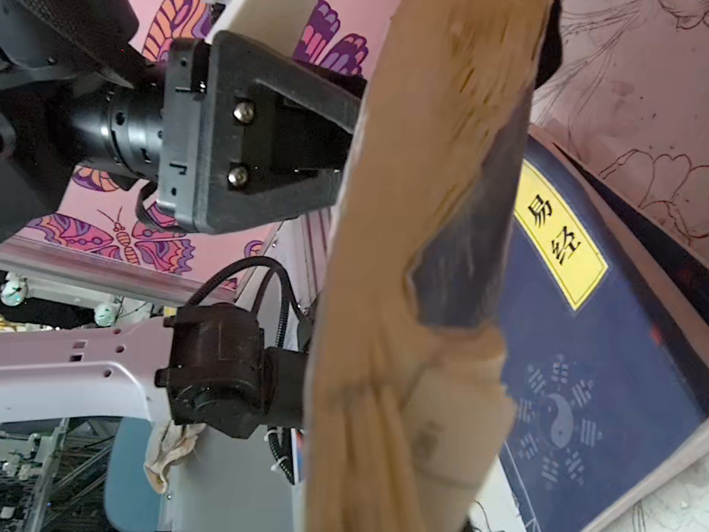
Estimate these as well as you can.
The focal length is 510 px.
**Okay, how far behind the spot at (658, 219) does the spot at (82, 332) sit?**
17.5 cm.

**Okay, how far behind the spot at (61, 31) does the spot at (79, 150) sit?**
4.8 cm.

**Tell me the distance from the viewpoint to the spot at (116, 142).**
24.2 cm.

**I want to know how far the spot at (61, 31) is from the spot at (694, 152).**
29.6 cm.

